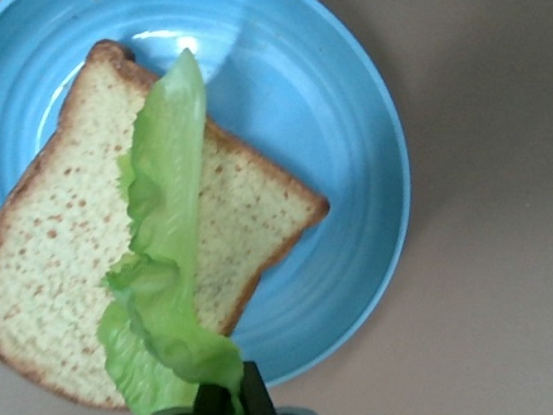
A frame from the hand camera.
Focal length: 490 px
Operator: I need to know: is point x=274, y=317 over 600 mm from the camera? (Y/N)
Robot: N.
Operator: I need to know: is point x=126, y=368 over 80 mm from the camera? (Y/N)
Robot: Y.
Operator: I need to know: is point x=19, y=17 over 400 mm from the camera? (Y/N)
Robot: N.
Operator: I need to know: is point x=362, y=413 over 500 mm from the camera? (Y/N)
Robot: N.
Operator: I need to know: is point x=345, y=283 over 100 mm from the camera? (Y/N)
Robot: Y.
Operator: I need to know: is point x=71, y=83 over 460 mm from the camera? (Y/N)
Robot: N.
